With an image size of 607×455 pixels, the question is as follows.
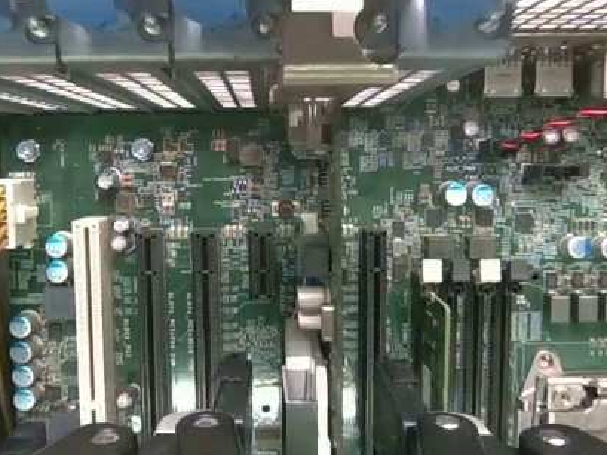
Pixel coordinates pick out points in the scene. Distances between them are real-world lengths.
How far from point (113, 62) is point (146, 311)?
12.5cm

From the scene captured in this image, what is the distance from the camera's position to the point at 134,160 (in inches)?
8.31

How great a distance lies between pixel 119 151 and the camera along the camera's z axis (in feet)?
0.690

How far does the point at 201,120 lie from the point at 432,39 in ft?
0.399

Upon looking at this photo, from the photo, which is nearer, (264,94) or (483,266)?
(264,94)

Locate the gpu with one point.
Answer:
(309, 362)

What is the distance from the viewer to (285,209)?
214mm

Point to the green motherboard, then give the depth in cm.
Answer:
(549, 212), 22.2 cm

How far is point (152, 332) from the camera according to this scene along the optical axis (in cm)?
21.5

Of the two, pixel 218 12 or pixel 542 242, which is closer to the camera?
pixel 218 12

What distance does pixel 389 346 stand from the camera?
22.4 centimetres

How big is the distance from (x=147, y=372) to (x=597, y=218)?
0.583ft

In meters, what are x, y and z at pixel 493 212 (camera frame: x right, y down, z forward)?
(0.071, -0.006, 0.220)

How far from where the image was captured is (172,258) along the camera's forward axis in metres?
0.215

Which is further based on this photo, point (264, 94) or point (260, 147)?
point (260, 147)

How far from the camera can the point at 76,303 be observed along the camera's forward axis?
0.204m

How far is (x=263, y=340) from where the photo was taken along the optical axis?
221 millimetres

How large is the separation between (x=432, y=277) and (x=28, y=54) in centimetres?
14.5

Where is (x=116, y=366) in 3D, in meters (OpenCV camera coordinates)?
(-0.070, 0.052, 0.217)
